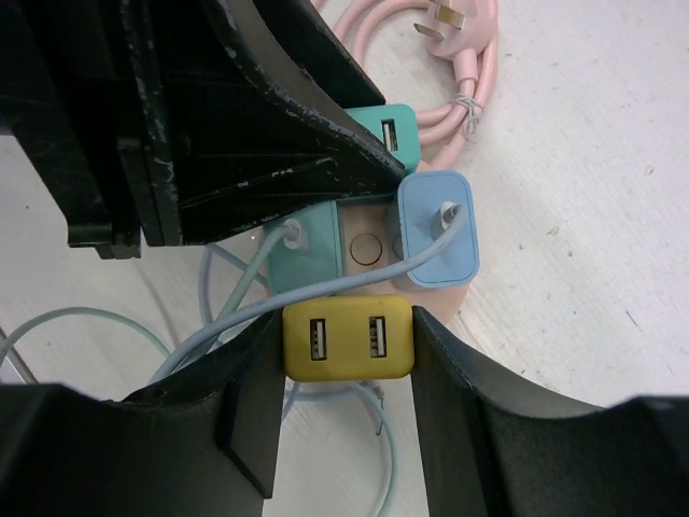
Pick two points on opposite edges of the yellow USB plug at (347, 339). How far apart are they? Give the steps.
Real size: about 2.5 cm
Edges: (346, 297), (349, 380)
Size in the image = sqrt((349 - 346)^2 + (380 - 297)^2) = 83 px
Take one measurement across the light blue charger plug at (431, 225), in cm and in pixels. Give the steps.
Real size: about 4.2 cm
Edges: (426, 172), (438, 286)
Size in the image = sqrt((438 - 426)^2 + (286 - 172)^2) = 115 px
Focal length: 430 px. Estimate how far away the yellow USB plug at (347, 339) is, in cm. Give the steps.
Depth = focal length * real size / size in the image = 430 * 2.5 / 83 = 13.0 cm
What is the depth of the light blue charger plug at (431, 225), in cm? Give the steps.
Depth = focal length * real size / size in the image = 430 * 4.2 / 115 = 15.7 cm
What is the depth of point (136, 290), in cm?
22.3
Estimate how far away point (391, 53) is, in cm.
23.3
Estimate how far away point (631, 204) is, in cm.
23.0
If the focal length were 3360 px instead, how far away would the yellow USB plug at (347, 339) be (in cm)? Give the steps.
Depth = focal length * real size / size in the image = 3360 * 2.5 / 83 = 101.2 cm
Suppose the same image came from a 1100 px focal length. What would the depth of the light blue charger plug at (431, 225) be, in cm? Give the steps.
Depth = focal length * real size / size in the image = 1100 * 4.2 / 115 = 40.2 cm
